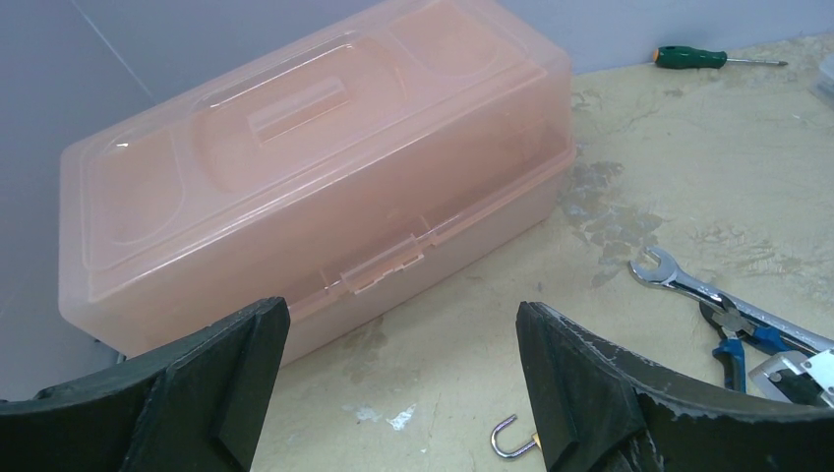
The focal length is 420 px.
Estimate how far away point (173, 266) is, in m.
0.275
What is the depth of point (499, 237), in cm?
44.6
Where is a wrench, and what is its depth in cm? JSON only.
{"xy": [664, 277], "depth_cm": 41.9}
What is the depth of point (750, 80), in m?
0.548
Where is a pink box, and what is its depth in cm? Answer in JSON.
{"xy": [317, 182], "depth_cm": 28.9}
